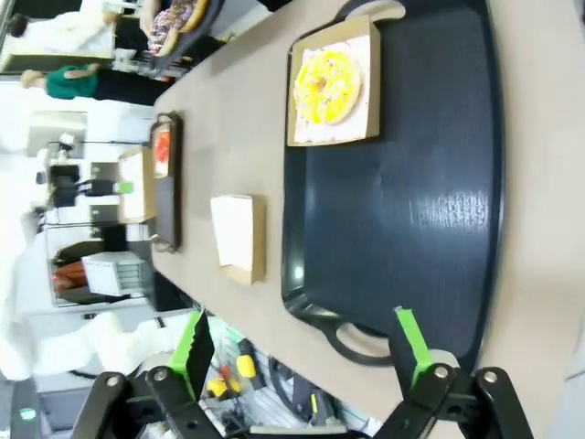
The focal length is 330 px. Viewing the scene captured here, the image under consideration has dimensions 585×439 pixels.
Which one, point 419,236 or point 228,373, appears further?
point 228,373

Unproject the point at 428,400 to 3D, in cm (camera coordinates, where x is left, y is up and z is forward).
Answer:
(-3.9, -5.0, 8.2)

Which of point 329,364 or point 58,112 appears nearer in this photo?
point 329,364

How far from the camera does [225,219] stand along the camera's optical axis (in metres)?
0.599

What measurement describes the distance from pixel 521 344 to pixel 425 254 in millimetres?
132

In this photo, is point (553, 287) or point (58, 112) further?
point (58, 112)

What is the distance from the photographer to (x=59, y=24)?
145.7cm

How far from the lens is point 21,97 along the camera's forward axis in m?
2.850

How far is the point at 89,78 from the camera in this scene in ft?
6.972

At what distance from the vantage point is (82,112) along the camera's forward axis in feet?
11.194

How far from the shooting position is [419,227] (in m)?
0.317

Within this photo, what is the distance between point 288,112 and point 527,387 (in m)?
0.422

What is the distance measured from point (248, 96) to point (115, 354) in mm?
800

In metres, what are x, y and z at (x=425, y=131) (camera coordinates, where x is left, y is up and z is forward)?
(-0.131, 0.096, 0.304)

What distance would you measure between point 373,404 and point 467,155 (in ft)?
1.022

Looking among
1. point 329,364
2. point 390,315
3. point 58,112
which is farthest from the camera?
point 58,112

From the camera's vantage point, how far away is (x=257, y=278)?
543 millimetres

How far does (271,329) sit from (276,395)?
1.242 ft

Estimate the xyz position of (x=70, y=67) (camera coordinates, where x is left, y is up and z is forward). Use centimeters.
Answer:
(179.6, 128.7, 201.2)

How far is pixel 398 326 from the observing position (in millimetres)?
127

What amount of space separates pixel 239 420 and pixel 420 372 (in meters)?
1.020

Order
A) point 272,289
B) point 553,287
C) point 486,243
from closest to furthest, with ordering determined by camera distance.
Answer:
point 553,287
point 486,243
point 272,289

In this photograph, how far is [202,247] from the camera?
74.3 cm
